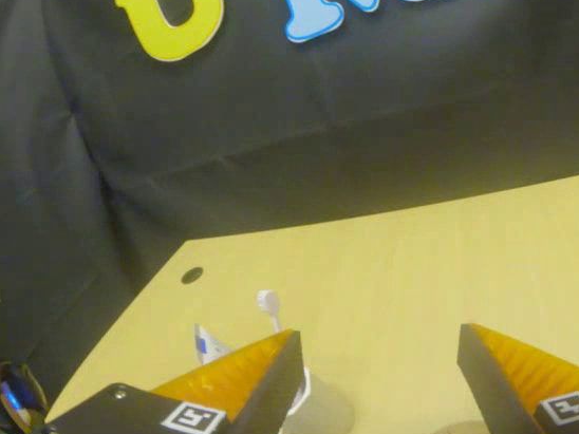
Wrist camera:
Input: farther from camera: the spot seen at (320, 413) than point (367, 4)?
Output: No.
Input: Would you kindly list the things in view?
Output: There is a light wooden table, a white toothbrush, a white and blue tube, a pale container, a dark cloth backdrop with colorful letters, and a gripper with orange fingers.
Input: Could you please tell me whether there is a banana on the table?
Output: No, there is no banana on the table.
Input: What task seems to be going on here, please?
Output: Handling toiletries on a table
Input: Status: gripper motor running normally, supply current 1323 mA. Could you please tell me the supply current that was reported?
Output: 1323 mA
